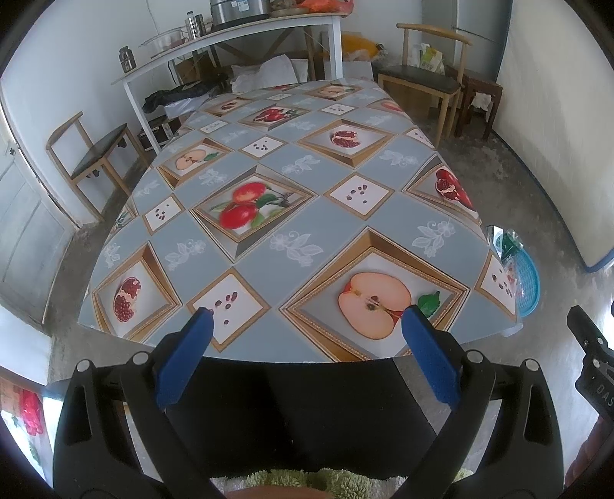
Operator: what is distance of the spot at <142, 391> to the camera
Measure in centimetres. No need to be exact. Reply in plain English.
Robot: That's 5 centimeters.
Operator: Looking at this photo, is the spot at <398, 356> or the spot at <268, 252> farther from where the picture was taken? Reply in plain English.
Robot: The spot at <268, 252> is further.
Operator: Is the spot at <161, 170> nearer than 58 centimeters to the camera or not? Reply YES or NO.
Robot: YES.
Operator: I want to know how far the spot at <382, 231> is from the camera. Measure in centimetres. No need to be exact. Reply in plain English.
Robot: It's roughly 25 centimeters from the lens.
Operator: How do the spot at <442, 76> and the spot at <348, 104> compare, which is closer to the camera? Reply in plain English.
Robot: The spot at <348, 104>, I think.
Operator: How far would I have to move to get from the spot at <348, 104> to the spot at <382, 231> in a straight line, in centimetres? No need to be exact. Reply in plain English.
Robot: Just about 38 centimeters.
